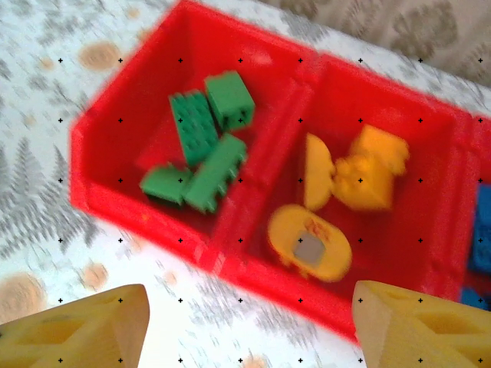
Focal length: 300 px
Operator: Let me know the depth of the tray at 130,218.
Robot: 214 mm
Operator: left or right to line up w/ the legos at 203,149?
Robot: Left
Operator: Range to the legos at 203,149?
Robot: 251 mm
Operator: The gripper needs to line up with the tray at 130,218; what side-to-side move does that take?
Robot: Left: 84 mm
